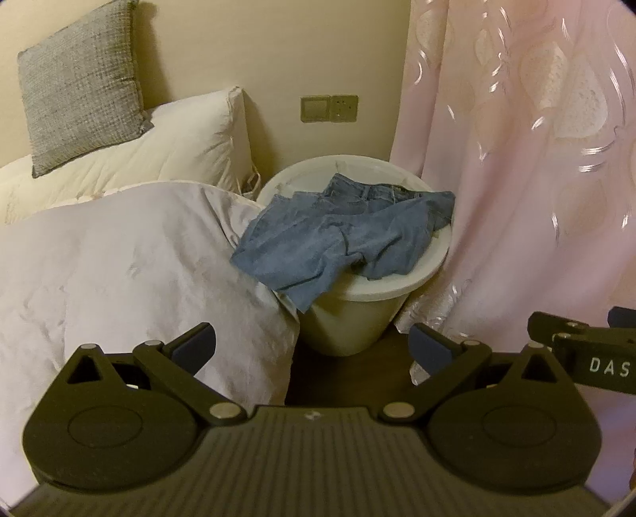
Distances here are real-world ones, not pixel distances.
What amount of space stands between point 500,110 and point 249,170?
2.396 feet

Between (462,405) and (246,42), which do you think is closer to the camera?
(462,405)

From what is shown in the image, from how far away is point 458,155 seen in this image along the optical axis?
0.639 metres

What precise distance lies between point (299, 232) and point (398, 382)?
0.680 m

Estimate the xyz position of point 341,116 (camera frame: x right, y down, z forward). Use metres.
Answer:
(0.079, -0.464, 0.915)

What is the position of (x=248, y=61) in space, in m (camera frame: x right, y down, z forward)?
(-0.214, -0.597, 0.747)

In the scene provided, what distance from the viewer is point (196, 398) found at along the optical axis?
6.4cm

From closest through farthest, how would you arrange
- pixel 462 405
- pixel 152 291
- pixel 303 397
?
pixel 462 405
pixel 152 291
pixel 303 397

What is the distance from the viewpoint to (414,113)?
0.732m

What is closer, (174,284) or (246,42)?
(174,284)

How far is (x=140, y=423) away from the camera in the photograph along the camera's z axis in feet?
0.161

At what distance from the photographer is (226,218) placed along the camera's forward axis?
64.2 centimetres

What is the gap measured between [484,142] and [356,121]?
0.563 meters

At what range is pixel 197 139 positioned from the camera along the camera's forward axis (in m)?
0.697

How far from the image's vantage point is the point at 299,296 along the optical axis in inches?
20.98

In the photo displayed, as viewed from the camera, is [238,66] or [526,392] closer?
[526,392]

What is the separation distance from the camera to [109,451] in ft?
0.125

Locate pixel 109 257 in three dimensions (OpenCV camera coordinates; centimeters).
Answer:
(-41.8, 0.7, 48.2)

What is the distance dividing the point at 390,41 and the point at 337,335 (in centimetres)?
94.2

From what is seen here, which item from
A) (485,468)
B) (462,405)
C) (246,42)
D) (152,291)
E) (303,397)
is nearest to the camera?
(485,468)

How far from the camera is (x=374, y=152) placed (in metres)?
1.019

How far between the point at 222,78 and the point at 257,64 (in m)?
0.122

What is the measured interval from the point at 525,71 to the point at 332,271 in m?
0.483
